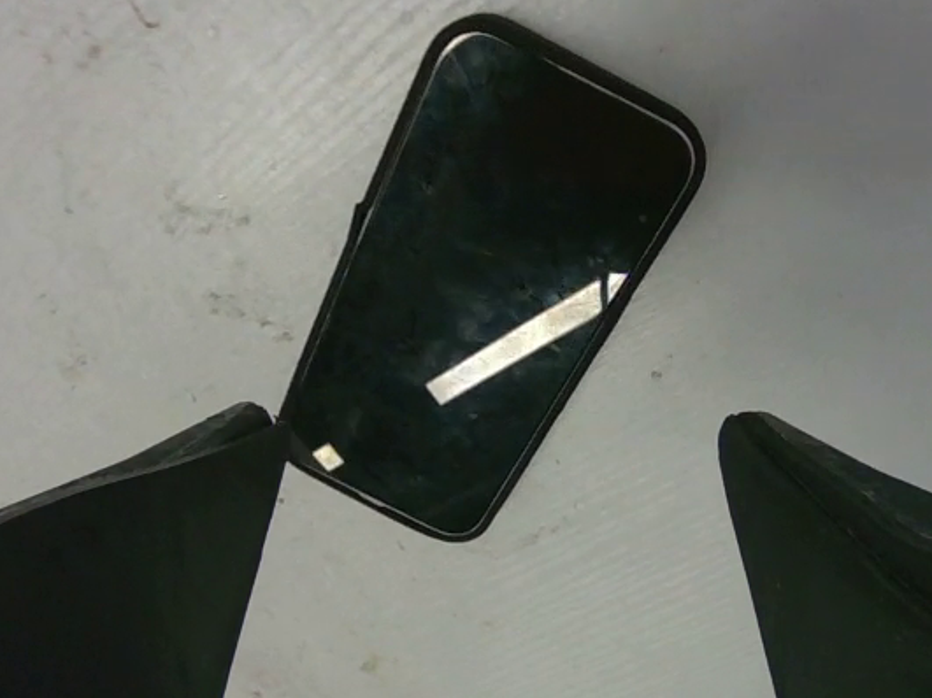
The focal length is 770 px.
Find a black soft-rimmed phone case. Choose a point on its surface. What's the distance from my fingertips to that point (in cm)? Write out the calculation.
Where the fingertips would meet: pixel (498, 415), depth ≈ 14.9 cm
Black soft-rimmed phone case: pixel (490, 25), depth ≈ 18.5 cm
Forward = object depth − fingertip depth = 18.5 − 14.9 = 3.6 cm
Right of the fingertips ≈ -0.3 cm
Down from the fingertips ≈ -9.0 cm
Distance = √(forward² + right² + down²) = √(3.6² + (-0.3)² + (-9.0)²) = 9.7 cm
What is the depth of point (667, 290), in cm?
21.6
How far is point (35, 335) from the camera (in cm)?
25.1
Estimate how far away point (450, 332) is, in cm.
22.1
